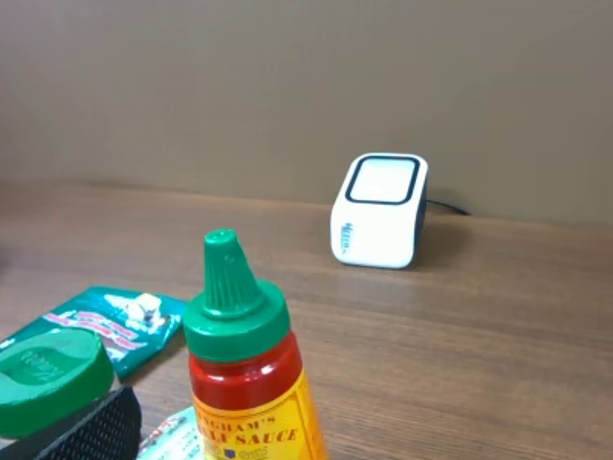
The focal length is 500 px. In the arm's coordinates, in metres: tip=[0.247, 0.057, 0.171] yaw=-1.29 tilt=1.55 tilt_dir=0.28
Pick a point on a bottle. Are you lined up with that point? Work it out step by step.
Bottle: pixel (266, 457)
Spot straight below the gripper: below the picture
Error right in the picture ≈ -0.049 m
Error up in the picture ≈ 0.068 m
Picture right, in the arm's axes = (cos(yaw), sin(yaw)) = (cos(-1.29), sin(-1.29)) = (0.277, -0.961)
Picture up, in the arm's axes = (-sin(yaw), cos(yaw)) = (0.961, 0.277)
Move = error right × picture right + error up × picture up = -0.049 × (0.277, -0.961) + 0.068 × (0.961, 0.277) = (0.052, 0.066) m
New position = tip + move = (0.247, 0.057) + (0.052, 0.066) = (0.299, 0.123) m
Distance to move = √(0.052² + 0.066²) = 0.084 m
Lined up (within 0.02 m)? 0.084 ≥ 0.02, so no
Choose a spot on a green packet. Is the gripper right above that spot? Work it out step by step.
Green packet: pixel (133, 318)
Spot straight below the gripper: below the picture
Error right in the picture ≈ -0.220 m
Error up in the picture ≈ 0.279 m
Picture right, in the arm's axes = (cos(yaw), sin(yaw)) = (cos(-1.29), sin(-1.29)) = (0.277, -0.961)
Picture up, in the arm's axes = (-sin(yaw), cos(yaw)) = (0.961, 0.277)
Move = error right × picture right + error up × picture up = -0.220 × (0.277, -0.961) + 0.279 × (0.961, 0.277) = (0.207, 0.289) m
New position = tip + move = (0.247, 0.057) + (0.207, 0.289) = (0.454, 0.346) m
Distance to move = √(0.207² + 0.289²) = 0.355 m
Lined up (within 0.02 m)? 0.355 ≥ 0.02, so no
